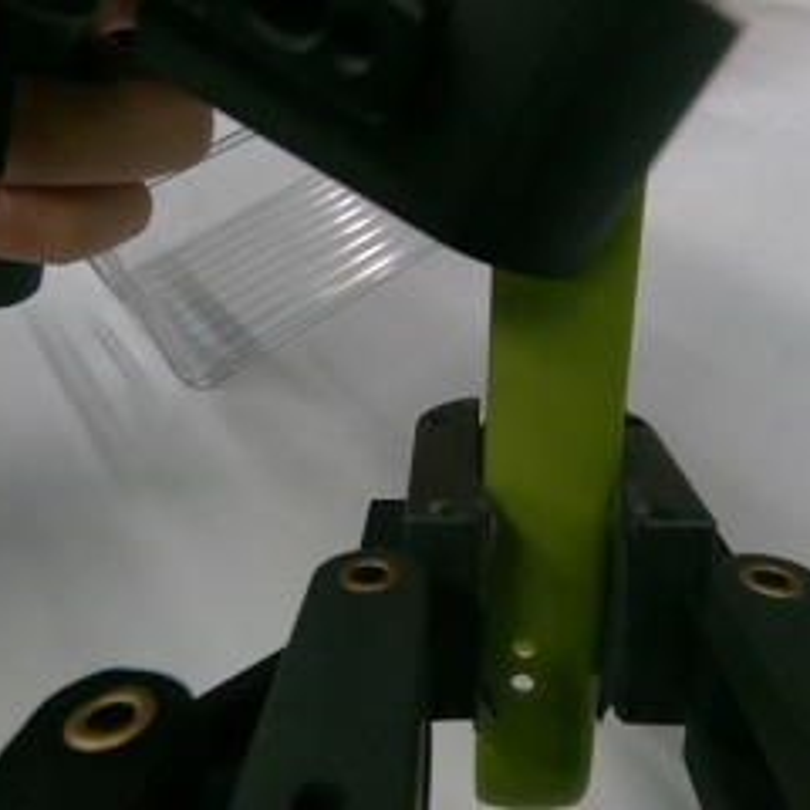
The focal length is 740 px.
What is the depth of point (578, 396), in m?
0.078
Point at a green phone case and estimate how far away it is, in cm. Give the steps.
Pixel: (558, 507)
Edge pixels: (484, 488), (615, 500)
Size in the image = sqrt((615 - 484)**2 + (500 - 488)**2) = 132 px
Physical size ~ 1.5 cm
Distance = focal length * physical size / size in the image = 740 * 1.5 / 132 = 8.4 cm
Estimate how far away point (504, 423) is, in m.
0.081
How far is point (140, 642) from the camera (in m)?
0.189
